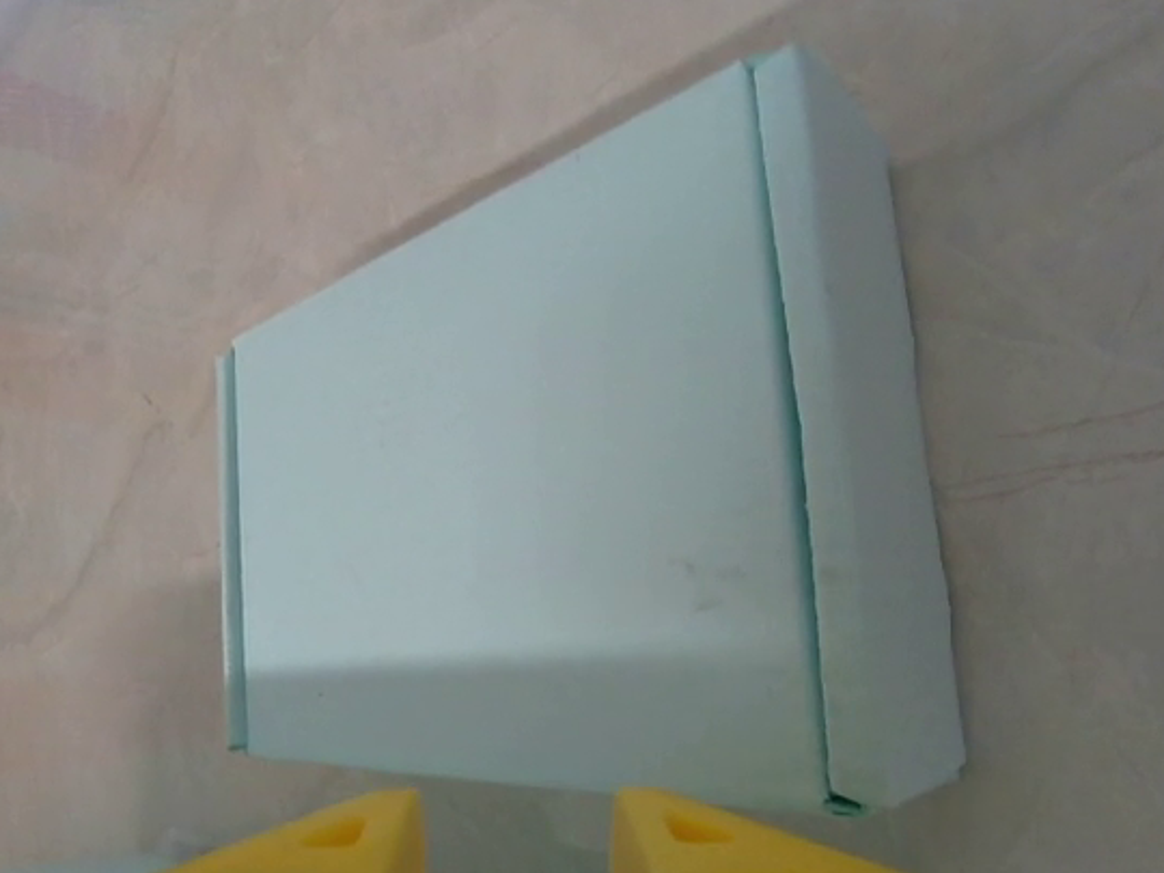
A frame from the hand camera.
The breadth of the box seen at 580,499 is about 100 mm.
